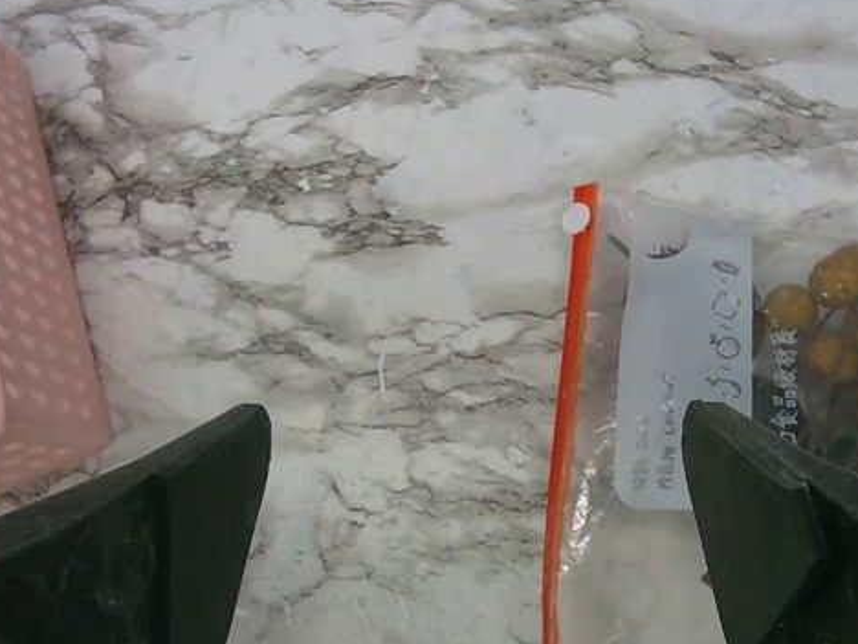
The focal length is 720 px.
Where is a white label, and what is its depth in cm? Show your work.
Position in the image: (684, 351)
Edge pixels: (621, 355), (753, 362)
Apparent span = sqrt((753 - 621)^2 + (362 - 355)^2) = 132 px
Real span: about 5.1 cm
Depth = focal length * real span / apparent span = 720 * 5.1 / 132 = 27.8 cm
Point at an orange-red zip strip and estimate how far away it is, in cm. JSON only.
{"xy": [583, 195], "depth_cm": 35.2}
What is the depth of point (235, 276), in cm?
39.3
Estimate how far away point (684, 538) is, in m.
0.32
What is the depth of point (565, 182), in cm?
37.9
